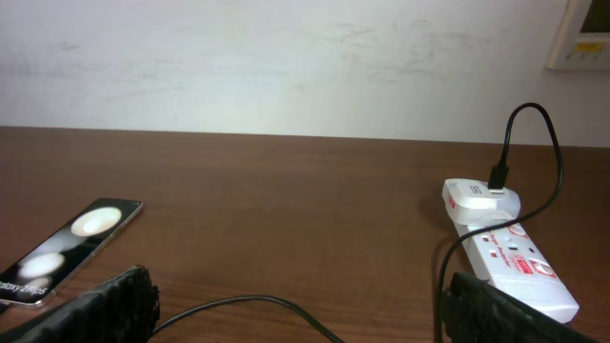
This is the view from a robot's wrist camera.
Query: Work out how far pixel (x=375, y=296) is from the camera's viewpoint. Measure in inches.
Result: 11.5 inches
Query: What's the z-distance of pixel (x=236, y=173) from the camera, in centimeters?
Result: 50.2 centimeters
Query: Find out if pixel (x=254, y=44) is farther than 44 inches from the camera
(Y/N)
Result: N
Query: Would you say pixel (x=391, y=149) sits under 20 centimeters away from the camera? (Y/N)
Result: N
